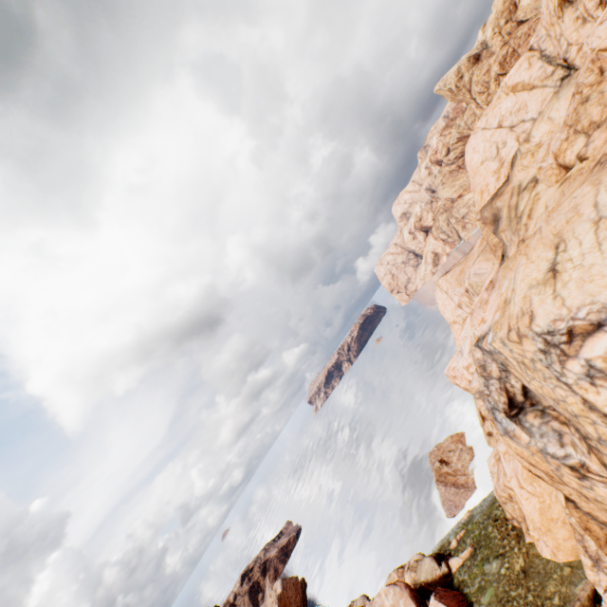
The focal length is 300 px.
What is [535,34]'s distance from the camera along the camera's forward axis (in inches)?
1063

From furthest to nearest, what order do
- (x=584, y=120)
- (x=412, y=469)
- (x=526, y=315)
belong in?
(x=412, y=469) > (x=584, y=120) > (x=526, y=315)

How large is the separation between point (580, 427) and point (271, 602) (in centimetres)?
8029

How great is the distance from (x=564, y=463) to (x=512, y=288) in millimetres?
7685

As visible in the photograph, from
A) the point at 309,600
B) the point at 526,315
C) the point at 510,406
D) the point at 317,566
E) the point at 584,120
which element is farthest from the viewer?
the point at 317,566

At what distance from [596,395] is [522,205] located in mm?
16164

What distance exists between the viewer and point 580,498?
17406 mm

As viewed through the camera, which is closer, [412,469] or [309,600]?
[412,469]

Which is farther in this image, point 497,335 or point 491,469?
point 491,469

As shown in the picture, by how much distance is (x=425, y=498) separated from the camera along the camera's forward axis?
51.1 m

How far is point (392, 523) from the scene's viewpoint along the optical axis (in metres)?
55.4

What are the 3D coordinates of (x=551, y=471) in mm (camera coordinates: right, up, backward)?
(12909, -8762, -15797)

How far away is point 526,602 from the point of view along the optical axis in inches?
923

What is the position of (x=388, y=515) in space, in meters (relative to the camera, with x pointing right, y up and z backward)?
(16.26, -40.60, -58.12)

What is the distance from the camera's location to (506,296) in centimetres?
1366

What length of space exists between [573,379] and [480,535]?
35.1 m

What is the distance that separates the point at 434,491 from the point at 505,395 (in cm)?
4492

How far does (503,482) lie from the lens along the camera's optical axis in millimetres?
28656

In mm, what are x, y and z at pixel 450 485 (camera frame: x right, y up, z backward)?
(21983, -27248, -45531)

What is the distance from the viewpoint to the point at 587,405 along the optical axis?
1057 cm

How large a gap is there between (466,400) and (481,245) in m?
36.9

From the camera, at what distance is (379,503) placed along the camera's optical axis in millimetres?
63906

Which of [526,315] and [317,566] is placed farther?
[317,566]
